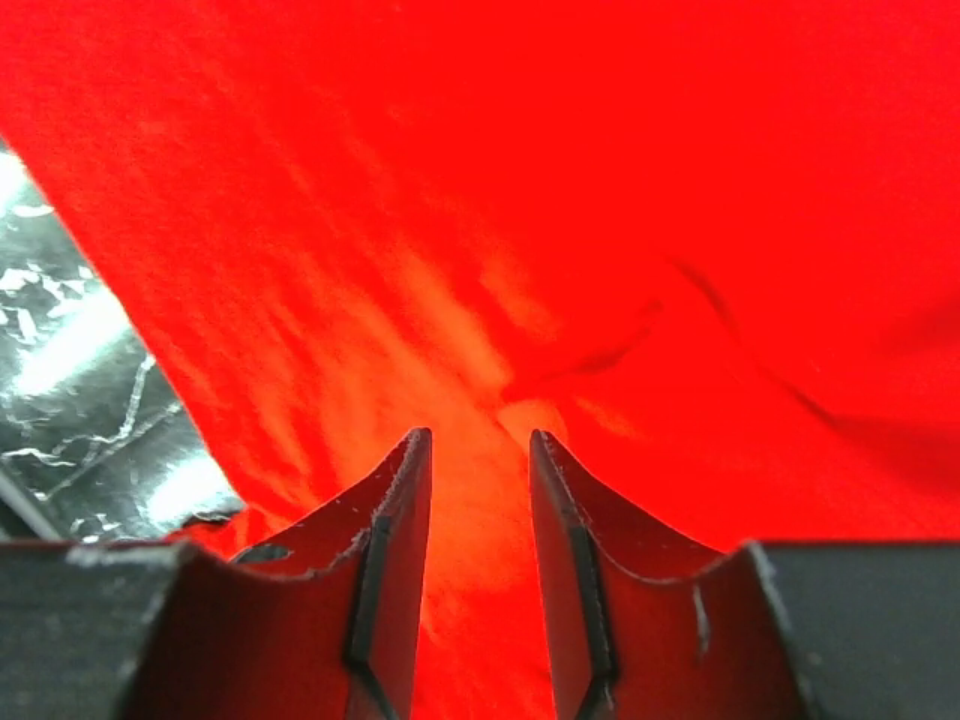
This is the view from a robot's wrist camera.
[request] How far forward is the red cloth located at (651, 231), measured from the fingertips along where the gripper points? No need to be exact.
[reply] about 8 cm
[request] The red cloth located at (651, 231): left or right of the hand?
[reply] right
